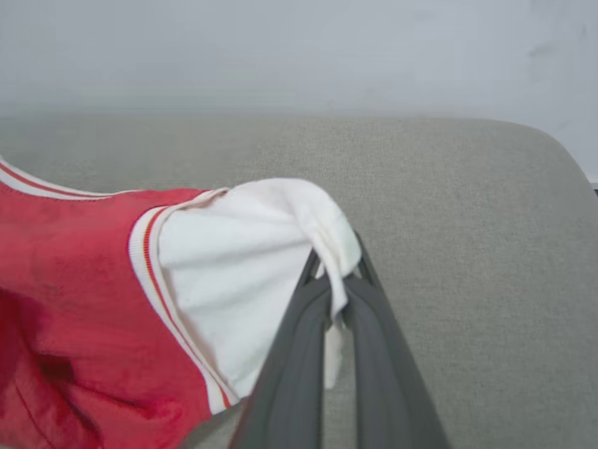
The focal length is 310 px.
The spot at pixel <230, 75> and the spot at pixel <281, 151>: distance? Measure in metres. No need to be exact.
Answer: 0.29 m
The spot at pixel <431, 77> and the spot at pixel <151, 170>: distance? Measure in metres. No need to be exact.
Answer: 0.46 m
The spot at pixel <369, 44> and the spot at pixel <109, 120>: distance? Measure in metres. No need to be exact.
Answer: 0.41 m
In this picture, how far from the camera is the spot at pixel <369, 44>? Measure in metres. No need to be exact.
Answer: 0.48 m
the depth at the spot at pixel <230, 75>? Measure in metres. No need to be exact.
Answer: 0.56 m
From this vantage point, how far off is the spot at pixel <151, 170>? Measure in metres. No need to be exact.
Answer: 0.37 m
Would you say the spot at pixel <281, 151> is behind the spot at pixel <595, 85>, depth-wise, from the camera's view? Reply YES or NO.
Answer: NO
